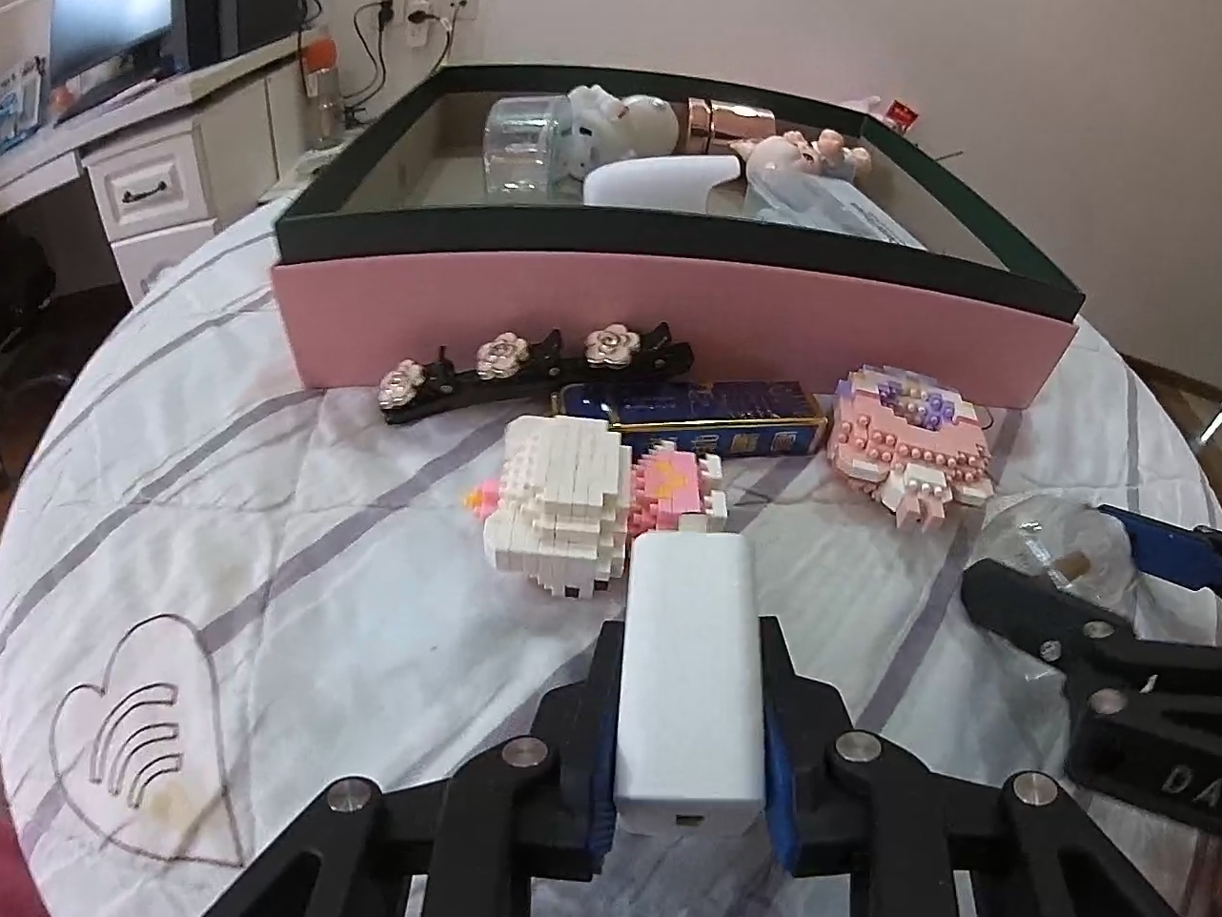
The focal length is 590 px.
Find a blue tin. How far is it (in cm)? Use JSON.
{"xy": [725, 417], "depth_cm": 16.4}
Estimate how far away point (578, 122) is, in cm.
25.0
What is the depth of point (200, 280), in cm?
18.5
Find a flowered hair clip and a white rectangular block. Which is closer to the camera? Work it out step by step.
Flowered hair clip: at (535, 365), depth ≈ 15.7 cm
White rectangular block: at (687, 622), depth ≈ 9.7 cm
Depths: 9.7 < 15.7
Closer: white rectangular block
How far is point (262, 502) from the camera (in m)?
0.128
